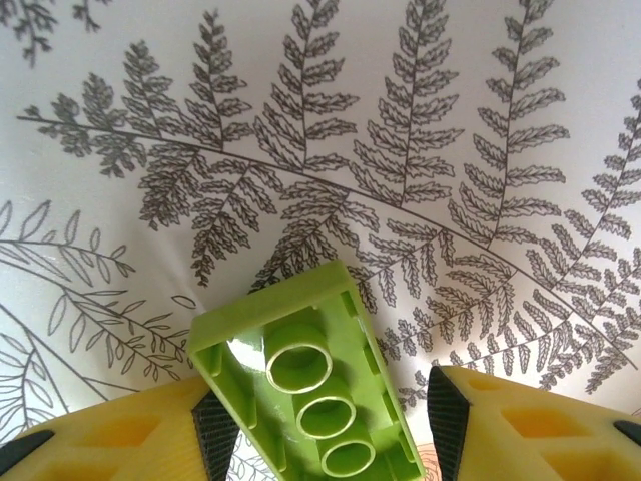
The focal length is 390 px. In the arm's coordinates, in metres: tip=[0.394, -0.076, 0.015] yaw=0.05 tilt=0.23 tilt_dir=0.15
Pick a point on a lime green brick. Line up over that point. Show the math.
Lime green brick: at (301, 350)
Spot straight below the gripper: (331, 383)
Offset right in the image ~ -0.007 m
Offset up in the image ~ 0.015 m
Image right, in the arm's axes = (cos(yaw), sin(yaw)) = (cos(0.05), sin(0.05)) = (0.999, 0.050)
Image up, in the arm's axes = (-sin(yaw), cos(yaw)) = (-0.050, 0.999)
Move = offset right * image right + offset up * image up = -0.007 * (0.999, 0.050) + 0.015 * (-0.050, 0.999) = (-0.008, 0.015) m
Goal = tip + move = (0.394, -0.076) + (-0.008, 0.015) = (0.386, -0.061) m
Distance to move = sqrt((-0.008)**2 + 0.015**2) = 0.017 m
Lined up before moving (within 0.02 m)? 0.017 < 0.02, so yes
